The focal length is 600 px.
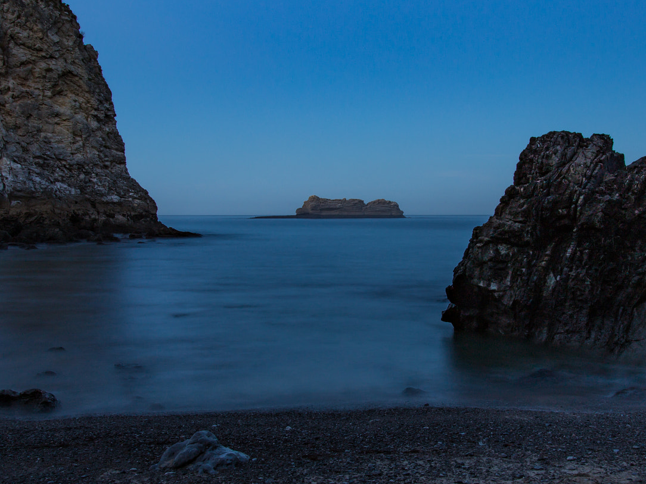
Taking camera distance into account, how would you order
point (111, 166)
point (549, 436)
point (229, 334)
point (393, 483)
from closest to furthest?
1. point (393, 483)
2. point (549, 436)
3. point (229, 334)
4. point (111, 166)

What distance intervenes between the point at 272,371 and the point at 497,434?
4.83 meters

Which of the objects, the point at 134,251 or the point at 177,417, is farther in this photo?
the point at 134,251

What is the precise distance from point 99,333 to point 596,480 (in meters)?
11.1

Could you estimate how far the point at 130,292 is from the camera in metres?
20.2

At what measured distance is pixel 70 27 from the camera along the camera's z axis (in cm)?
4781

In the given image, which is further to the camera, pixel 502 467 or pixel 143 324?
pixel 143 324

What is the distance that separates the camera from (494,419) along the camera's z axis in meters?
6.38

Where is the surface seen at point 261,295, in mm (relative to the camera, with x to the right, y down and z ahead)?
(-1938, 1781, 19842)

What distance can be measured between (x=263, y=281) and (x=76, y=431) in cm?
1767

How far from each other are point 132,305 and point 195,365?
25.6 feet

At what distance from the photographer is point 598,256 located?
1075 centimetres

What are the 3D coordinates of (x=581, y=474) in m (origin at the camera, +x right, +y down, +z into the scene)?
(2.05, 1.85, 4.55)

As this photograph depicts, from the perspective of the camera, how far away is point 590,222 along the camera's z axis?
10.8 m

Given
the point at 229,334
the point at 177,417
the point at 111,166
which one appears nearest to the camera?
the point at 177,417

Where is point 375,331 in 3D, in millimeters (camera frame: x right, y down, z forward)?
(1215, 2040, 13395)

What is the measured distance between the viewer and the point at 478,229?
12496 millimetres

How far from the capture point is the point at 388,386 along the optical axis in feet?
29.3

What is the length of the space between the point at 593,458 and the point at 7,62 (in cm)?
4791

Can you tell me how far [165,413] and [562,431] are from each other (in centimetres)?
474

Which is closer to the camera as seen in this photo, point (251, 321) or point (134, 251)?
point (251, 321)

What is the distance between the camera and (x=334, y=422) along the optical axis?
6675mm

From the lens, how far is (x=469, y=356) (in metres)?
10.5
